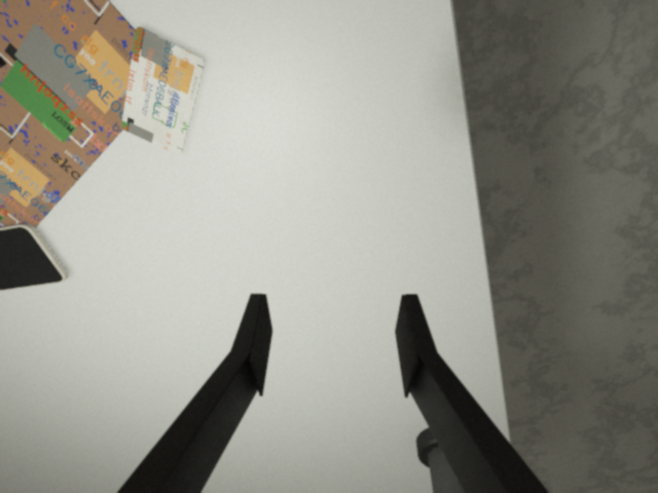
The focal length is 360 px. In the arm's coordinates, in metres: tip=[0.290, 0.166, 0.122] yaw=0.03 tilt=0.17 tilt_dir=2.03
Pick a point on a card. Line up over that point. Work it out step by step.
Card: at (160, 90)
Where the gripper would land: (351, 145)
Error right in the picture ~ -0.158 m
Error up in the picture ~ 0.043 m
Picture right, in the arm's axes = (cos(yaw), sin(yaw)) = (cos(0.03), sin(0.03)) = (1.000, 0.030)
Picture up, in the arm's axes = (-sin(yaw), cos(yaw)) = (-0.030, 1.000)
Move = error right * picture right + error up * picture up = -0.158 * (1.000, 0.030) + 0.043 * (-0.030, 1.000) = (-0.159, 0.038) m
New position = tip + move = (0.290, 0.166) + (-0.159, 0.038) = (0.131, 0.204) m
Length of the move = sqrt((-0.159)**2 + 0.038**2) = 0.163 m
Lined up before moving (within 0.02 m)? 0.163 >= 0.02, so no
